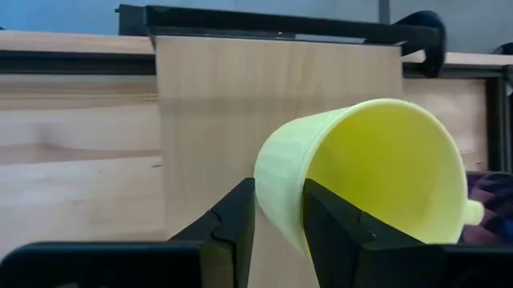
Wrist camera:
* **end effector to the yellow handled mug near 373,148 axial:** 4.4 centimetres
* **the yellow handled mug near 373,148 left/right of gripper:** right
